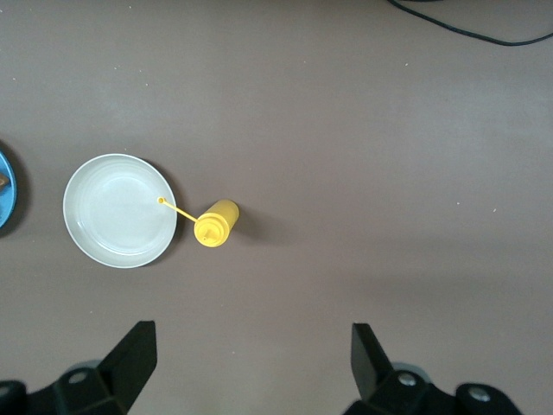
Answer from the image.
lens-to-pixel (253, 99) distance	55.2cm
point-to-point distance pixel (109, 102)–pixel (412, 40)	50.9cm
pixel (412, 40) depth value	53.1cm
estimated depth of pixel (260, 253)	58.7cm
